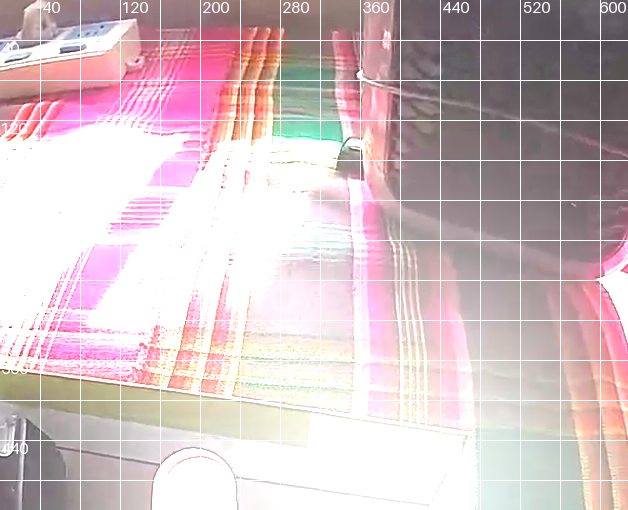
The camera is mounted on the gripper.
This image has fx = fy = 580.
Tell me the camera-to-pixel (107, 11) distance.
around 476 mm
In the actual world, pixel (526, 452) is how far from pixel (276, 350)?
around 86 mm
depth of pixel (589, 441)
around 169 mm
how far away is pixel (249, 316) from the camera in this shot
around 198 mm
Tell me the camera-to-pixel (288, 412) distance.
around 127 mm
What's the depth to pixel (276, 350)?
around 187 mm
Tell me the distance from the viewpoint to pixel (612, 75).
around 167 mm
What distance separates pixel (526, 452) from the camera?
around 164 mm
